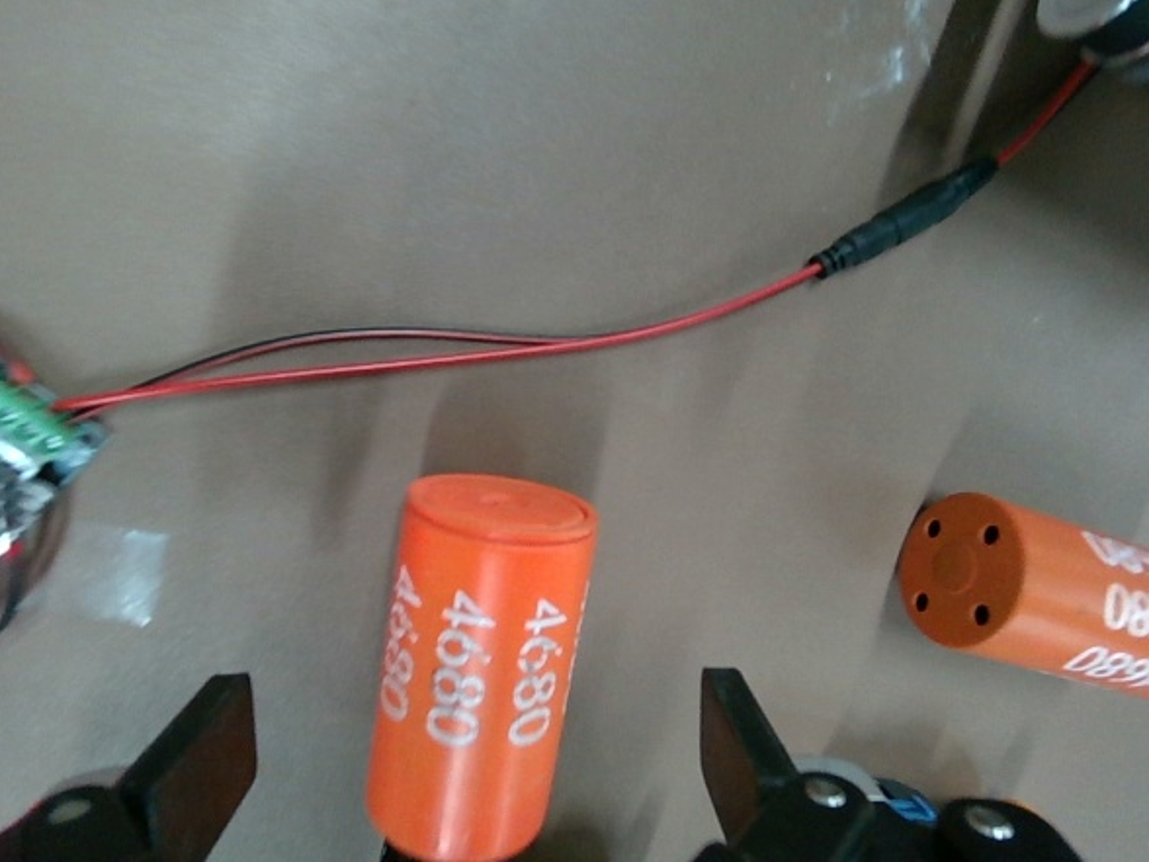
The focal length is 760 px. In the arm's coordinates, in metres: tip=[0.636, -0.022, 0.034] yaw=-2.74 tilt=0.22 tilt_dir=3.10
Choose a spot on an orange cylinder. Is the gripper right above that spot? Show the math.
Orange cylinder: at (495, 550)
Going straight down, the gripper lands at: (481, 684)
Offset right in the picture ≈ 0.003 m
Offset up in the picture ≈ 0.030 m
Picture right, in the arm's axes = (cos(yaw), sin(yaw)) = (cos(-2.74), sin(-2.74)) = (-0.920, -0.391)
Picture up, in the arm's axes = (-sin(yaw), cos(yaw)) = (0.391, -0.920)
Move = offset right × picture right + offset up × picture up = 0.003 × (-0.920, -0.391) + 0.030 × (0.391, -0.920) = (0.009, -0.029) m
Goal = tip + move = (0.636, -0.022) + (0.009, -0.029) = (0.645, -0.051) m
Length of the move = √(0.009² + (-0.029)²) = 0.030 m
Lined up (within 0.02 m)? 0.030 ≥ 0.02, so no
